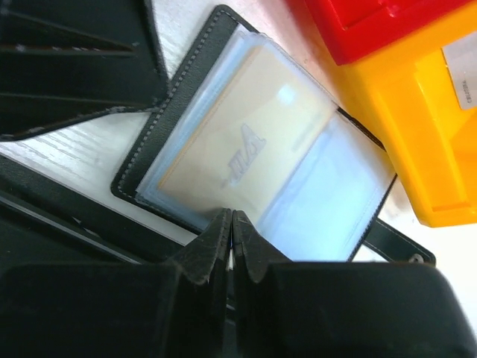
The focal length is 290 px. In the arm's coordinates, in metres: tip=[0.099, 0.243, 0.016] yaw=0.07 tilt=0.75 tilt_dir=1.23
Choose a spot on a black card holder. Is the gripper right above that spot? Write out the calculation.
Black card holder: at (220, 25)
Going straight down, the gripper lands at: (223, 207)
Offset right in the picture ≈ 0.000 m
Offset up in the picture ≈ 0.093 m
Picture right, in the arm's axes = (cos(yaw), sin(yaw)) = (cos(0.07), sin(0.07)) = (0.998, 0.070)
Picture up, in the arm's axes = (-sin(yaw), cos(yaw)) = (-0.070, 0.998)
Move = offset right · picture right + offset up · picture up = 0.000 · (0.998, 0.070) + 0.093 · (-0.070, 0.998) = (-0.007, 0.093) m
New position = tip + move = (0.099, 0.243) + (-0.007, 0.093) = (0.092, 0.336) m
Length of the move = √((-0.007)² + 0.093²) = 0.093 m
Lined up (within 0.02 m)? 0.093 ≥ 0.02, so no
